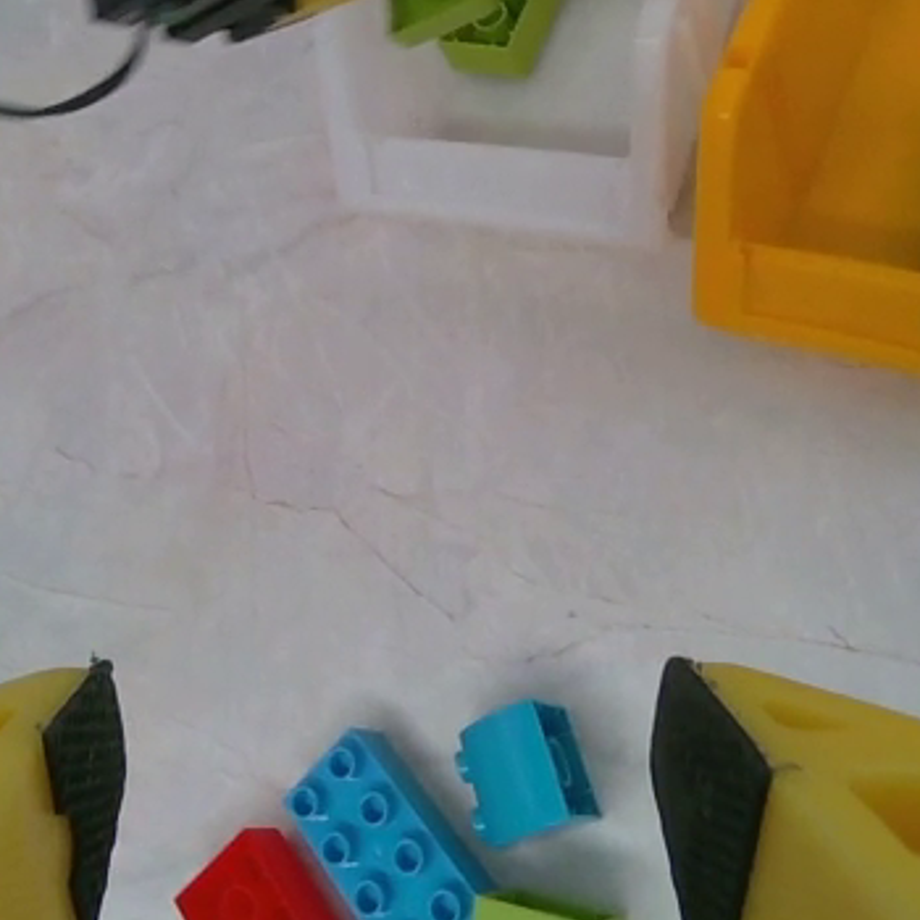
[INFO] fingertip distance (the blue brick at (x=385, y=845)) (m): 0.225
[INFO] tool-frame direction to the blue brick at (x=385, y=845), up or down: down
